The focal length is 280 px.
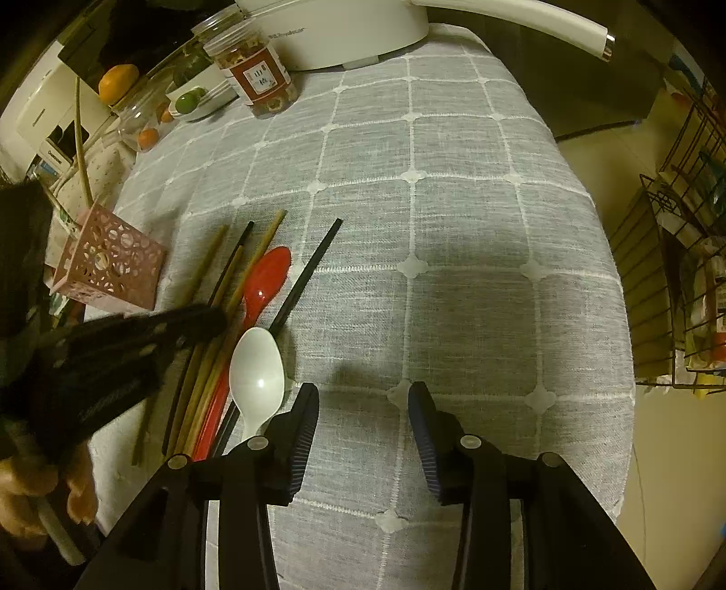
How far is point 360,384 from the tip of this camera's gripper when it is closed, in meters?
0.016

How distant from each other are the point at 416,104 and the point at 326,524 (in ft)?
1.036

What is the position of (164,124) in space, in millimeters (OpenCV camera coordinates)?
(-366, -357, 313)

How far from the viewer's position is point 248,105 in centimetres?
21.5

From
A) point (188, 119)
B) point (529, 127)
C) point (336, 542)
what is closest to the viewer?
point (336, 542)

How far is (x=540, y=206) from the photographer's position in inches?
5.58

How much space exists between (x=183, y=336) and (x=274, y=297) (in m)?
0.064

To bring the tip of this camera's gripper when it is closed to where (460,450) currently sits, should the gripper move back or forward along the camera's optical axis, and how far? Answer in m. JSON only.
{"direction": "back", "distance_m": 0.057}

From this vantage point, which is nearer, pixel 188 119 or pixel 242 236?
pixel 242 236

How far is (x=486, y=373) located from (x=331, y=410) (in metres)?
0.083

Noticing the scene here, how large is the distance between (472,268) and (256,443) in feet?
0.437

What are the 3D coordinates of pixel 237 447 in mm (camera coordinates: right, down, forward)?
(-40, 40, 75)

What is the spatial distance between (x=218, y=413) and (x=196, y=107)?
0.384 metres

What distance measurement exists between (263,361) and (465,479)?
0.401ft

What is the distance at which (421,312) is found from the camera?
146mm

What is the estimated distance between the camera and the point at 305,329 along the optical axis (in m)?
0.161

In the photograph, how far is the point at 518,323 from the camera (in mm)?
131

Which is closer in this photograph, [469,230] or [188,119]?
[469,230]

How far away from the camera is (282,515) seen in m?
0.134

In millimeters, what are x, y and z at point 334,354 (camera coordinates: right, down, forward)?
(-17, 19, 152)

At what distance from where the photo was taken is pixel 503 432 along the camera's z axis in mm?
119

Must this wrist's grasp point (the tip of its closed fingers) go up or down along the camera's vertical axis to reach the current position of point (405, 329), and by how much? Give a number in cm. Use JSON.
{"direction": "up", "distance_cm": 3.1}

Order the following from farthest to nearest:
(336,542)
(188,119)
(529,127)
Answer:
(188,119) → (529,127) → (336,542)

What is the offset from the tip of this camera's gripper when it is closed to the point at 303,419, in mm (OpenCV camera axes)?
(-23, 0, -34)

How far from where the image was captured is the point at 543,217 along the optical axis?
0.458ft

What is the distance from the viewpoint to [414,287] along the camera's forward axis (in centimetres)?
15.1

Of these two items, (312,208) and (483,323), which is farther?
(312,208)
